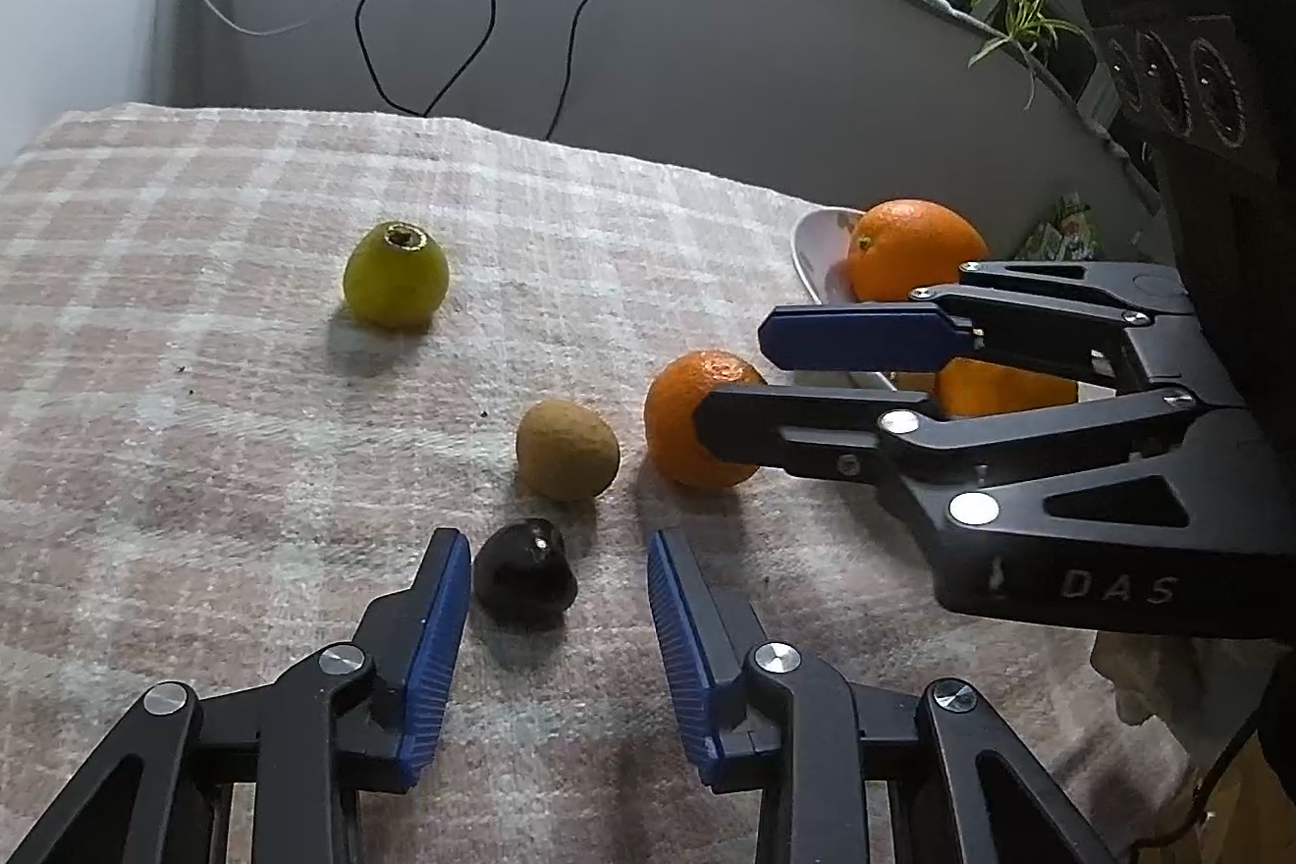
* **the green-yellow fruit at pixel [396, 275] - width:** 3.3 centimeters.
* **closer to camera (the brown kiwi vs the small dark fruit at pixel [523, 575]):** The small dark fruit.
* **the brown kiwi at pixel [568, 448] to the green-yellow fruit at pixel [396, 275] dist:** 7.7 centimeters.
